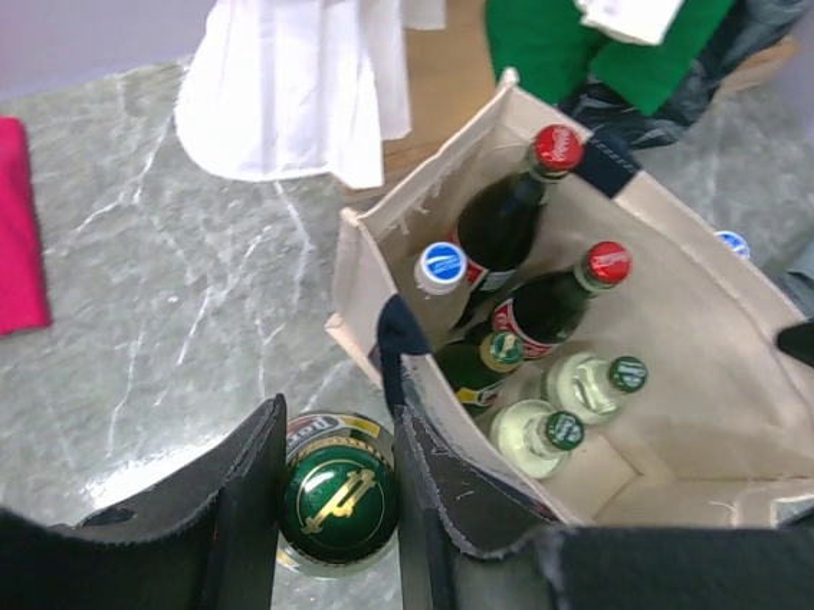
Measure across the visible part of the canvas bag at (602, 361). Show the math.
True span ~ 28.4 cm
Opposite edges: (398, 185), (779, 514)
Span in pixels = sqrt((779 - 398)**2 + (514 - 185)**2) = 503 px
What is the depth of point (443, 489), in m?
0.09
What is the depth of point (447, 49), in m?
0.66
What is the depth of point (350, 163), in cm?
29.7
